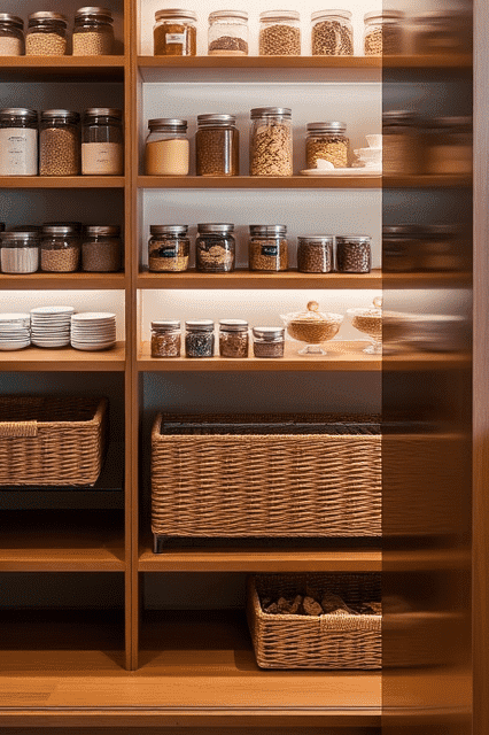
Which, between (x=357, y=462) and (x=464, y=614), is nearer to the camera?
(x=464, y=614)

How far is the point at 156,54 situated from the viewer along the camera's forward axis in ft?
8.58

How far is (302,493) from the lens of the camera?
2.68 metres

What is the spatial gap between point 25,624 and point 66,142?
4.04 feet

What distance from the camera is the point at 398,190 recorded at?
208 cm

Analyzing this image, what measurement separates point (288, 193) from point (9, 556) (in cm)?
116

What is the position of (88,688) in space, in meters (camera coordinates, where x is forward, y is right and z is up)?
(2.51, -0.35, -0.70)

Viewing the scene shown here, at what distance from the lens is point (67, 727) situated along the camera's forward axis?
2458mm

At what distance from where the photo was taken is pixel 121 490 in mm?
2912

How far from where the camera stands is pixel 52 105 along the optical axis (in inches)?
113

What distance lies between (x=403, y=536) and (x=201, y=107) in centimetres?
133

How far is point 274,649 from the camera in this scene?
103 inches

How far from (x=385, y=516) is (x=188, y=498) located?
0.53 meters

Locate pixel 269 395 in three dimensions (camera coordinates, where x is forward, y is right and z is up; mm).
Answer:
(3026, 64, -72)

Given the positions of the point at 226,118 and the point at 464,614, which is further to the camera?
the point at 226,118

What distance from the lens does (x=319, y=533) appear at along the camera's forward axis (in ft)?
8.85

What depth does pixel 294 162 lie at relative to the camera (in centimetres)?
296

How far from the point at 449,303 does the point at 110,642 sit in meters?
1.44

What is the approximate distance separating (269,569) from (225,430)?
1.16 feet

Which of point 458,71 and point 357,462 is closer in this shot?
point 458,71

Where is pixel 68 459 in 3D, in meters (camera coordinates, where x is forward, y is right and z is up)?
(2.66, -0.42, -0.22)
